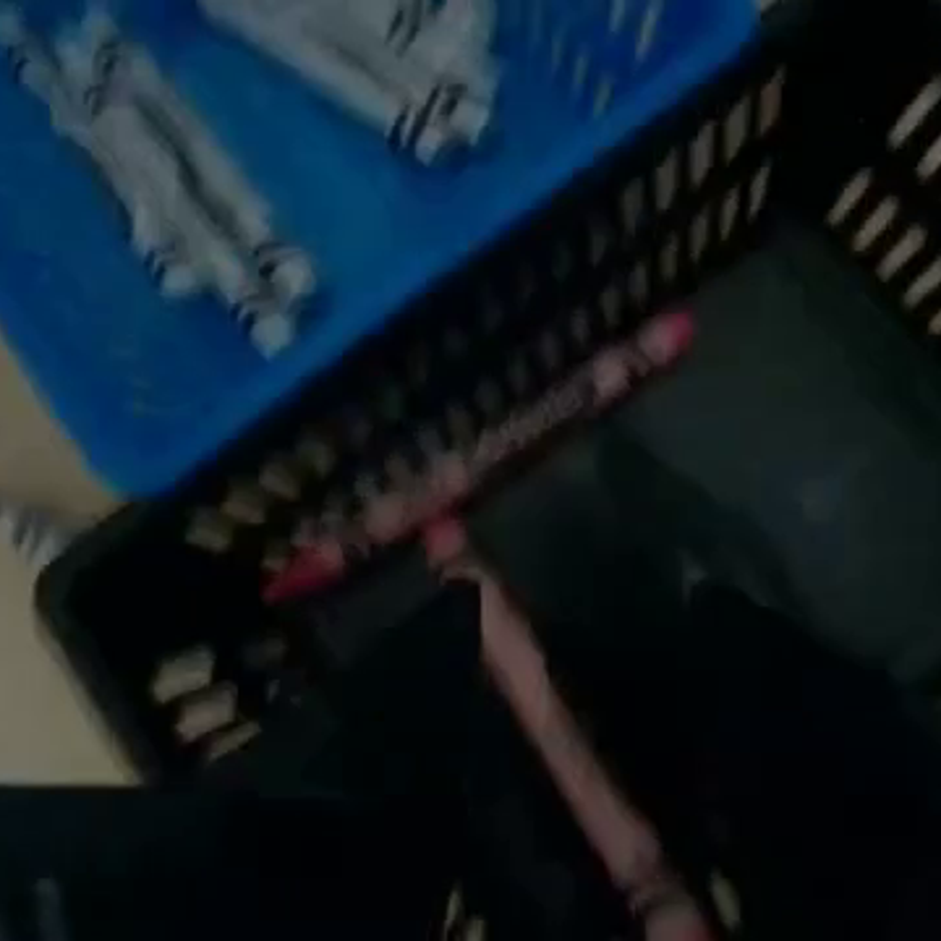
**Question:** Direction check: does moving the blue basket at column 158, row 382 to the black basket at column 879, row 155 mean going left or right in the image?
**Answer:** Right

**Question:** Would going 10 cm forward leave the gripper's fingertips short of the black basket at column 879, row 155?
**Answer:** No

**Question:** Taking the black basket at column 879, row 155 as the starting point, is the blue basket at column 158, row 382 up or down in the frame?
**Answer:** Down

